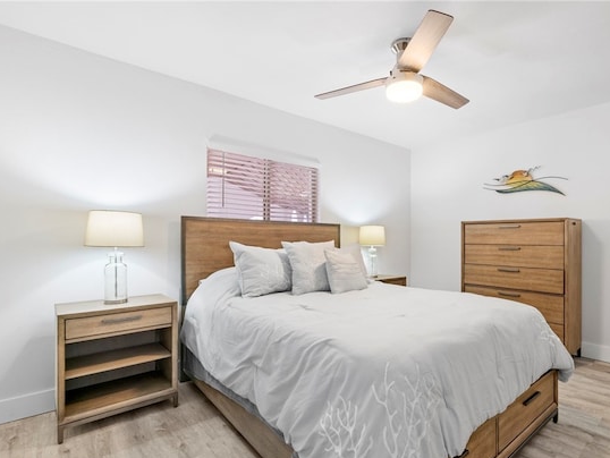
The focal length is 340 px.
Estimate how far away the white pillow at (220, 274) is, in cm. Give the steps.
Edges: (198, 281), (241, 291)
Physical size ≈ 32.8 cm
Apparent size = √((241 - 198)² + (291 - 281)²) = 44 px
Depth = focal length · physical size / apparent size = 340 · 32.8 / 44 = 253.5 cm
